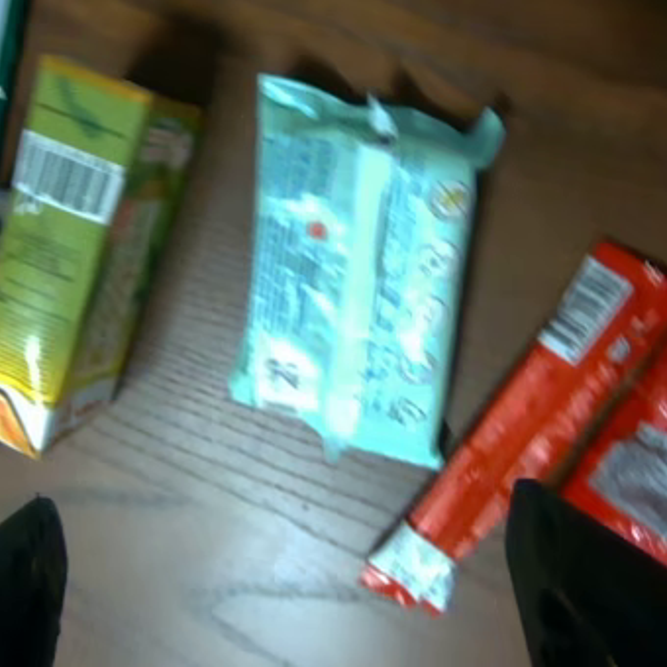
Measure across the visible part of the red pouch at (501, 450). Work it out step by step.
Actual size ≈ 15.2 cm
Endpoints: (387, 595), (648, 266)
Apparent size = √((648 − 387)² + (595 − 266)²) = 420 px
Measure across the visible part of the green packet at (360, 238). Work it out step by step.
Actual size ≈ 12.2 cm
Endpoints: (327, 451), (382, 104)
Apparent size = √((382 − 327)² + (451 − 104)²) = 351 px
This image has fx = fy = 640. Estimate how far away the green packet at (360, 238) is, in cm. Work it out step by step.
Distance from the camera = focal length × actual size / apparent size = 640 × 12.2 / 351 = 22.2 cm
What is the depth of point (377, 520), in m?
0.25
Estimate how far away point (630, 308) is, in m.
0.21
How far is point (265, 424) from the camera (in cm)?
25.9
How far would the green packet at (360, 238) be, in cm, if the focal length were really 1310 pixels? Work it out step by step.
Distance from the camera = focal length × actual size / apparent size = 1310 × 12.2 / 351 = 45.5 cm
